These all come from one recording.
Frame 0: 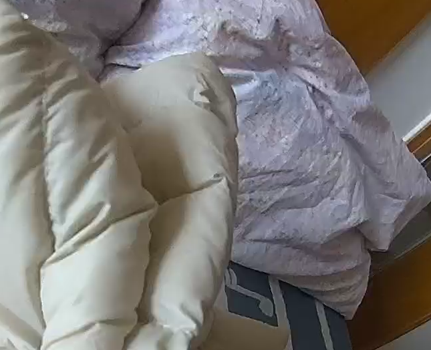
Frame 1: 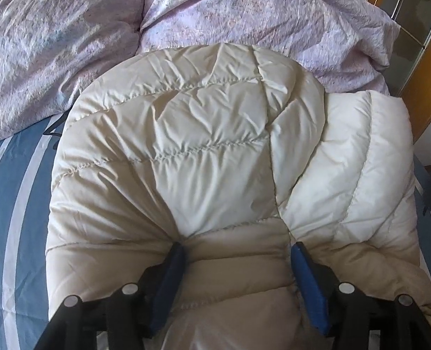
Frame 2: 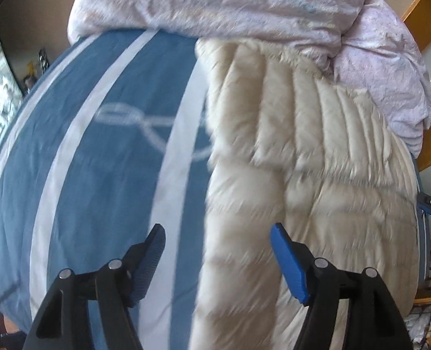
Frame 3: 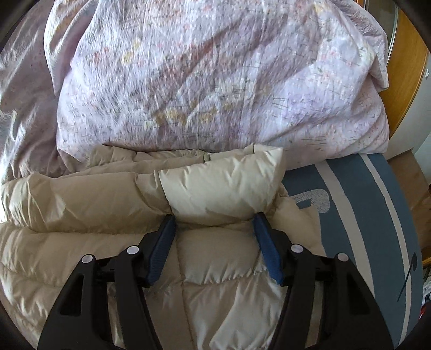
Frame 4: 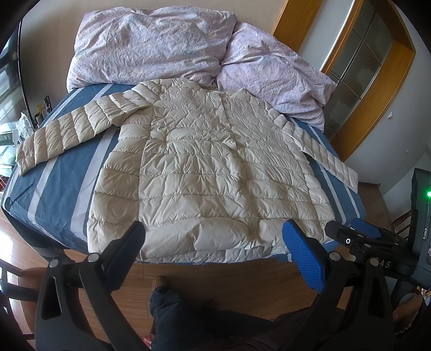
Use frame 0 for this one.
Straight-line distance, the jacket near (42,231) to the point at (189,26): 14.4 inches.
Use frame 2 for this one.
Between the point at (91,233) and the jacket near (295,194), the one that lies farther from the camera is the jacket near (295,194).
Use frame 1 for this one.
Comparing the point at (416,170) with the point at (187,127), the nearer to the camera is the point at (187,127).
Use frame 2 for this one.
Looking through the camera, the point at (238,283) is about 5.2 inches away.
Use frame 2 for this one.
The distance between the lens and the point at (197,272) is 6.0 inches.
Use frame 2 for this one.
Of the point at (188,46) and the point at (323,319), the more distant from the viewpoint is the point at (188,46).
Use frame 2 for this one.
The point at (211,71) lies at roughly 7.7 inches from the camera.
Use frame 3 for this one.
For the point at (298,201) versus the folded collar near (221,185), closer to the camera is the folded collar near (221,185).
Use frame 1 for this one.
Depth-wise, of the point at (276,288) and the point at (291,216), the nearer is the point at (276,288).
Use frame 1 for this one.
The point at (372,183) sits 3.9 inches from the camera.
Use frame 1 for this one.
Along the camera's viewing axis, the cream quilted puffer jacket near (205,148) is 4.7 inches out.
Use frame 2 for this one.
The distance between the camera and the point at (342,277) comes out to 2.5 inches.
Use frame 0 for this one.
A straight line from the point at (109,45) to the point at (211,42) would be 4.7 inches long.
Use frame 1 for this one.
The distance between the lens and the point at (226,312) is 3.4 inches.
